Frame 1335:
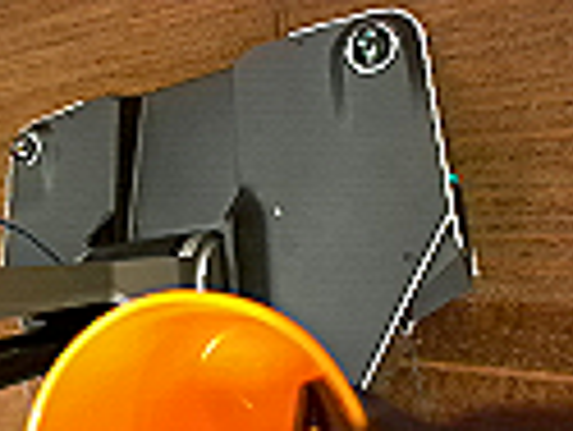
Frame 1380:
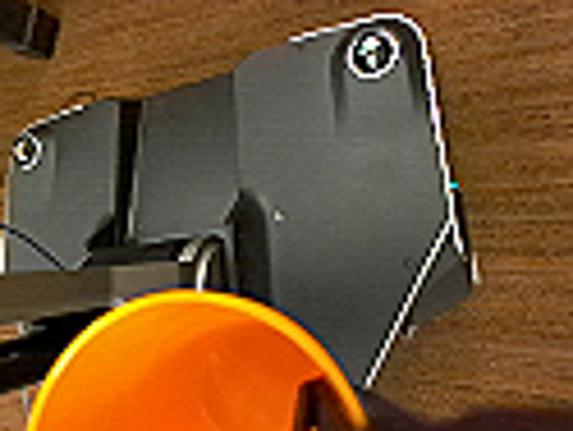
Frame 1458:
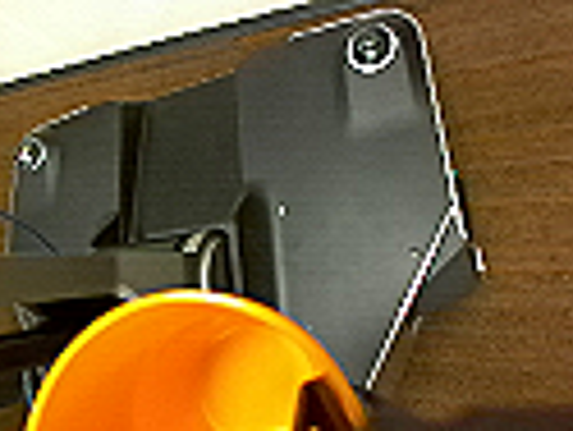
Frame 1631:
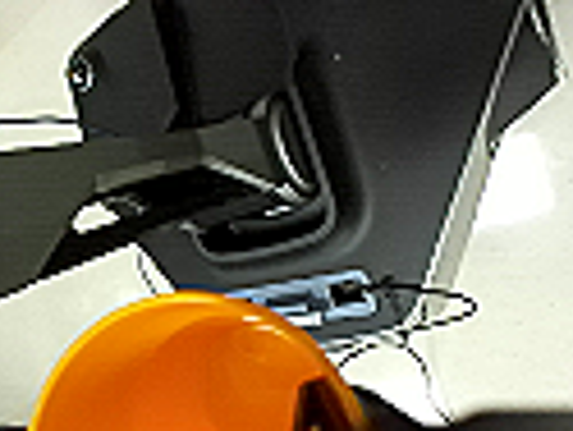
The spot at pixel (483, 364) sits 748 mm from the camera.
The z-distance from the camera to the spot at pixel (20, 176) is 227 mm.
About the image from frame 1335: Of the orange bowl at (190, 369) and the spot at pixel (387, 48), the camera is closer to the orange bowl at (190, 369).
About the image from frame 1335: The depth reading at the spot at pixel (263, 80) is 506 mm.
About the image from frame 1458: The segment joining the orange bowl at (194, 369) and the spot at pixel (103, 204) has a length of 473 mm.
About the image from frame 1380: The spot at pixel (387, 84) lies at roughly 452 mm from the camera.
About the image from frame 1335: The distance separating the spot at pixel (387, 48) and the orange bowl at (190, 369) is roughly 406 mm.
